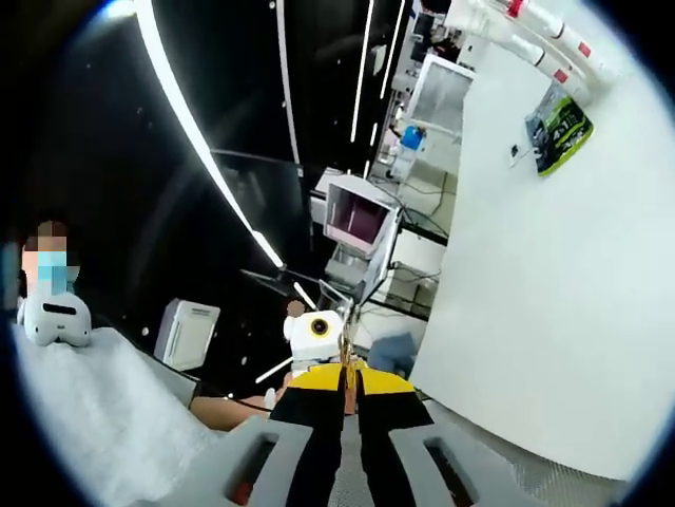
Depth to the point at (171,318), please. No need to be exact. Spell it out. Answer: One hundred eighty-nine centimetres.
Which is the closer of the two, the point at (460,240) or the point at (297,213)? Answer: The point at (460,240).
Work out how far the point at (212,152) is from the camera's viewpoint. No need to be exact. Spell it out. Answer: Fifty-six centimetres.
